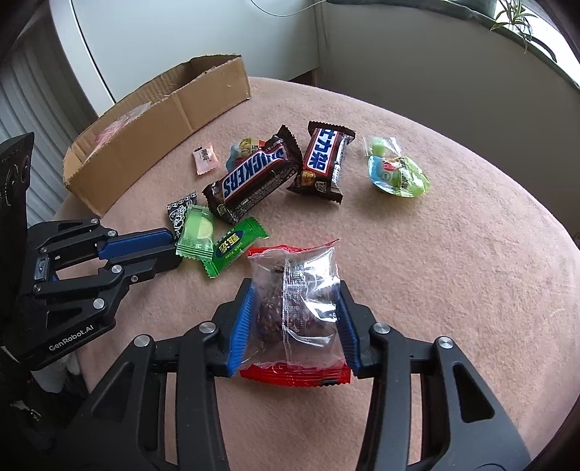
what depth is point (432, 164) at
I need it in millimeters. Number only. 166
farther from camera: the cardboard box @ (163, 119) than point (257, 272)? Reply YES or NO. YES
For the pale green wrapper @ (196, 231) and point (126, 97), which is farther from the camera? point (126, 97)
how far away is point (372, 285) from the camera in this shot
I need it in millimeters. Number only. 124
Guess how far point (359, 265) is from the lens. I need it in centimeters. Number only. 13.1
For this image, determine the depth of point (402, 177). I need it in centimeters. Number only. 14.0
